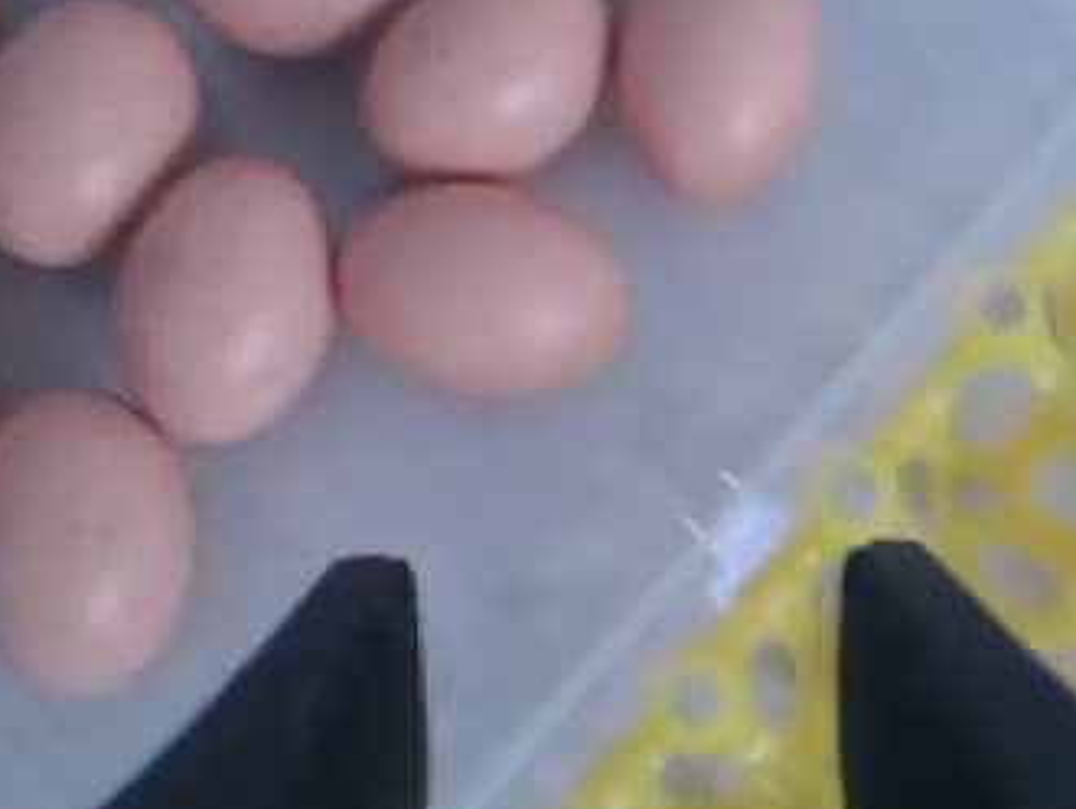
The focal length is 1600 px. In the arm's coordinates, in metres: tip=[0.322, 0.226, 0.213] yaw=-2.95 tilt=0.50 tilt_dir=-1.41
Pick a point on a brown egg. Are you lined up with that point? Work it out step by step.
Brown egg: pixel (79, 510)
Spot straight below the gripper: (575, 528)
Error right in the image: about -0.093 m
Error up in the image: about 0.004 m
Image right, in the arm's axes = (cos(yaw), sin(yaw)) = (cos(-2.95), sin(-2.95)) = (-0.982, -0.190)
Image up, in the arm's axes = (-sin(yaw), cos(yaw)) = (0.190, -0.982)
Move = error right * image right + error up * image up = -0.093 * (-0.982, -0.190) + 0.004 * (0.190, -0.982) = (0.092, 0.014) m
Goal = tip + move = (0.322, 0.226) + (0.092, 0.014) = (0.414, 0.240) m
Distance to move = sqrt(0.092^2 + 0.014^2) = 0.093 m
Lined up (within 0.02 m)? 0.093 >= 0.02, so no
